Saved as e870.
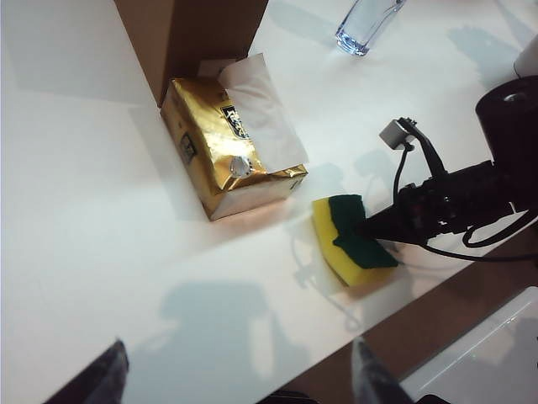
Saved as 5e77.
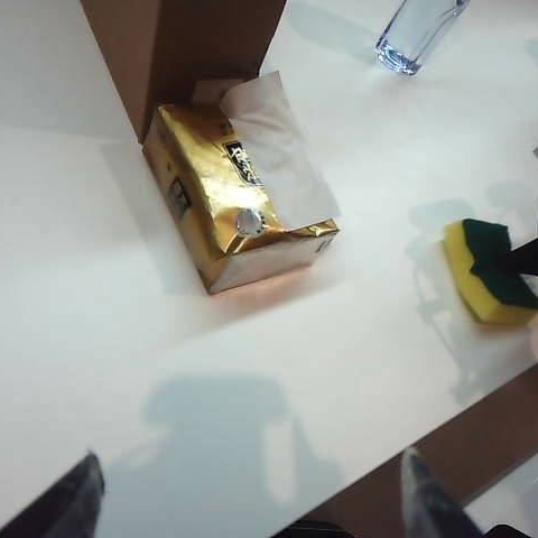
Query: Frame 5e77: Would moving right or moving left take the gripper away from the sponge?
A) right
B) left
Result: B
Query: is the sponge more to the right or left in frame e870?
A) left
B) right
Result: B
